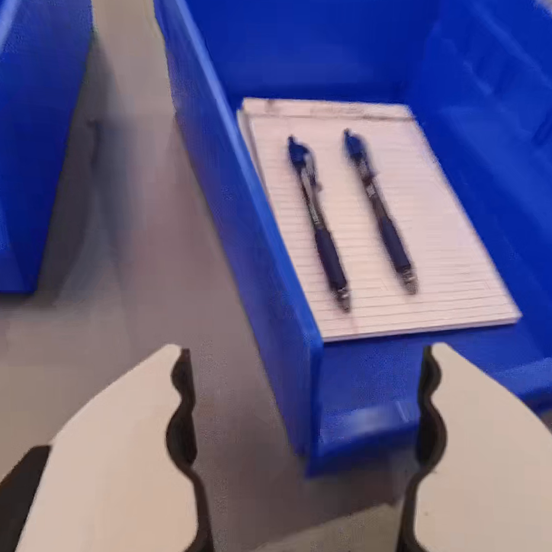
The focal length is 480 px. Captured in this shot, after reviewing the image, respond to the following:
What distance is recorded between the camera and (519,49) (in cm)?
31.2

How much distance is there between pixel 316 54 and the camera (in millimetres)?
373

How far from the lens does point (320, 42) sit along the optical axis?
0.368 m

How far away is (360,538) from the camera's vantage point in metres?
0.183

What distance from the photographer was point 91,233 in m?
0.283

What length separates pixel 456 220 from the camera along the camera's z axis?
1.062 feet

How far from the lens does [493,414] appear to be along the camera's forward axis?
0.297 feet

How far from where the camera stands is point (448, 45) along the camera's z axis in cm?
36.9
